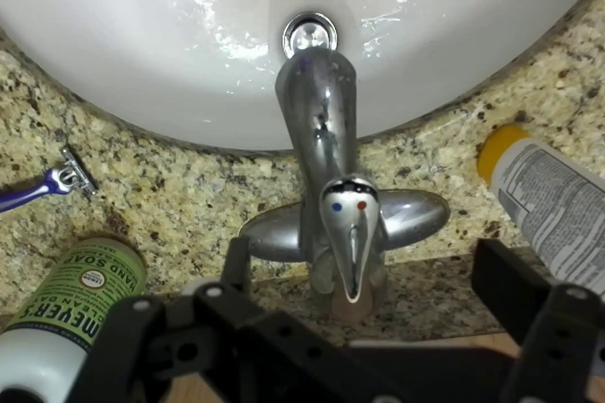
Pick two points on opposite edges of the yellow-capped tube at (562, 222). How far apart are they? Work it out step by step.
Real span ≈ 4.8 cm
Opposite edges: (540, 258), (593, 174)
Apparent span = √((593 - 540)² + (258 - 174)²) = 99 px
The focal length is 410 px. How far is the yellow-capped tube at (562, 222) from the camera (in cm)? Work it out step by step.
Distance = focal length × real span / apparent span = 410 × 4.8 / 99 = 19.9 cm
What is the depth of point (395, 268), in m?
0.33
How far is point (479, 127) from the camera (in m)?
0.27
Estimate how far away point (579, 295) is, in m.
0.11
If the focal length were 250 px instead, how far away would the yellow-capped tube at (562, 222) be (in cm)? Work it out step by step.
Distance = focal length × real span / apparent span = 250 × 4.8 / 99 = 12.1 cm
